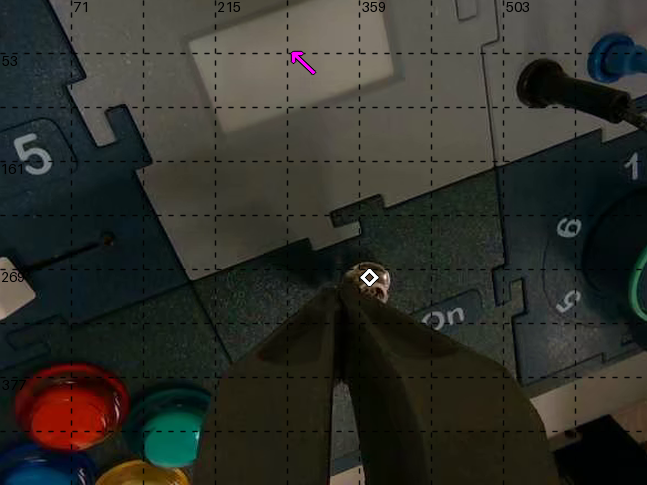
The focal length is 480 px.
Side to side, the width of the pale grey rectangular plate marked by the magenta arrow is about 0.025 m.
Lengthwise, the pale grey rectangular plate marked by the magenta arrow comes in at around 0.049 m.
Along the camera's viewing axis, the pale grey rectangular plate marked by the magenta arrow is 0.121 m out.
